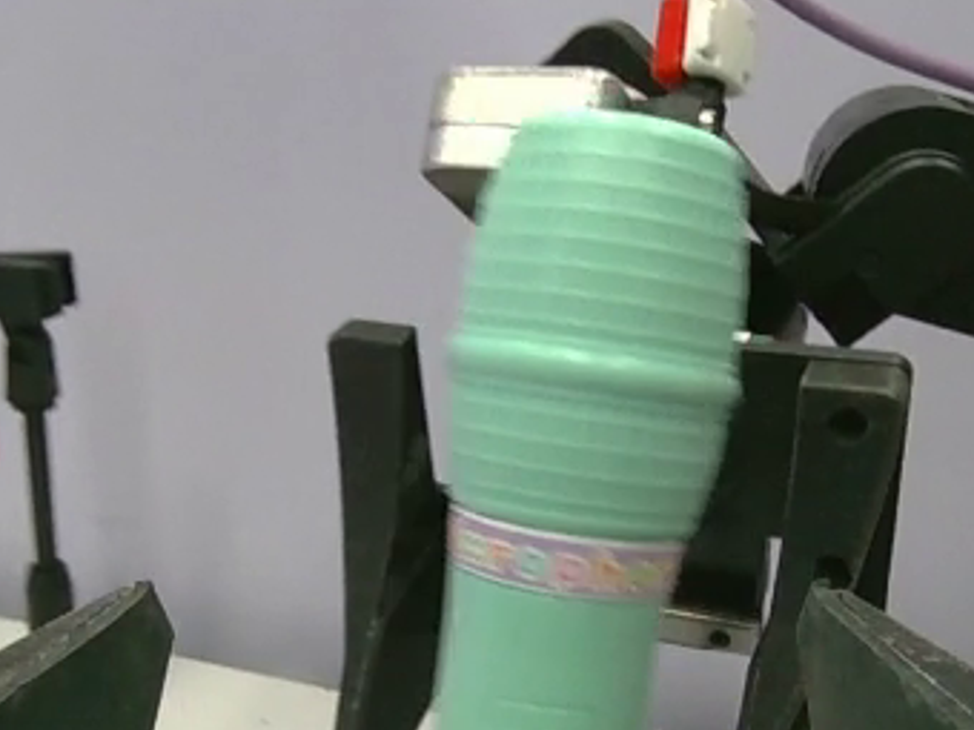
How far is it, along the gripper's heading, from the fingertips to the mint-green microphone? 30 mm
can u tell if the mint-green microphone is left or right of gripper right
